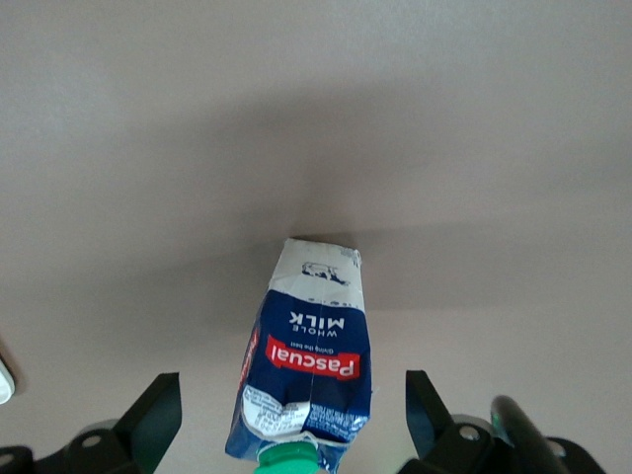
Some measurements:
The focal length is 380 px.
quick check: the carton at column 307, row 384 or the spot at column 232, row 172 closer to cam?

the carton at column 307, row 384

Please compare the spot at column 456, row 261 and the spot at column 397, row 407 and say which is nearer to the camera.

the spot at column 456, row 261

Guess how far the spot at column 315, row 180 is from the lens.

34.2 cm

